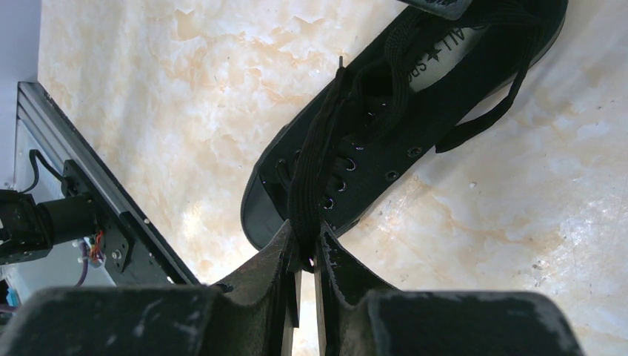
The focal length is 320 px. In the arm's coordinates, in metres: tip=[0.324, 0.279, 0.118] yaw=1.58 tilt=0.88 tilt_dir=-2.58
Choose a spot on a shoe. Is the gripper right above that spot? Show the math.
Shoe: pixel (437, 62)
Spot straight below the gripper: (355, 202)
Gap right in the image ≈ 0.043 m
Gap up in the image ≈ 0.079 m
Image right, in the arm's axes = (cos(yaw), sin(yaw)) = (cos(1.58), sin(1.58)) = (-0.009, 1.000)
Image up, in the arm's axes = (-sin(yaw), cos(yaw)) = (-1.000, -0.009)
Move = gap right × image right + gap up × image up = 0.043 × (-0.009, 1.000) + 0.079 × (-1.000, -0.009) = (-0.079, 0.042) m
Goal = tip + move = (0.324, 0.279) + (-0.079, 0.042) = (0.245, 0.321) m
Distance to move = √((-0.079)² + 0.042²) = 0.089 m
Lined up (within 0.02 m)? 0.089 ≥ 0.02, so no
